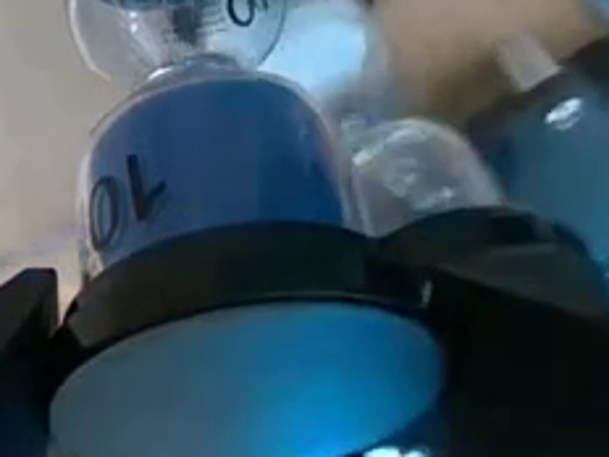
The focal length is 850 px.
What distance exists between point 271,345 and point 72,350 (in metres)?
0.02

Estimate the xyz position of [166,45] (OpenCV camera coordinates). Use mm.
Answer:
(-21, -28, 126)

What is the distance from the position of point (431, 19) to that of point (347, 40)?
42 millimetres

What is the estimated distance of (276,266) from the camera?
84mm

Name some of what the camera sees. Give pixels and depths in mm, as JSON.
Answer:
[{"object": "blue sand timer", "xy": [187, 111], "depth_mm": 98}]

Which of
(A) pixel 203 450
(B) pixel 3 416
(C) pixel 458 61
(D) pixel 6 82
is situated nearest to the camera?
(B) pixel 3 416

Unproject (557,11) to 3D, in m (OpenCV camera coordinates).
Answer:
(0.066, -0.058, 0.234)

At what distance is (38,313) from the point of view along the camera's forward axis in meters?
0.09

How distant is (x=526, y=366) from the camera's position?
8.5 cm

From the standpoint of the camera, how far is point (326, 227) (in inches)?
3.56

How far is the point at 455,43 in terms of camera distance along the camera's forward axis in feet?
0.76

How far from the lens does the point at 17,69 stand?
0.19 metres

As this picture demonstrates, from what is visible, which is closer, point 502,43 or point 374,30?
point 374,30

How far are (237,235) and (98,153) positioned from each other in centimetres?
2.6

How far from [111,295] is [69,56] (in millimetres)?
120

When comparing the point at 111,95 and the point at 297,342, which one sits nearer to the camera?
the point at 297,342

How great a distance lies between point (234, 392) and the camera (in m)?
0.09

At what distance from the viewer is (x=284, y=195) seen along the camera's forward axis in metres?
0.09
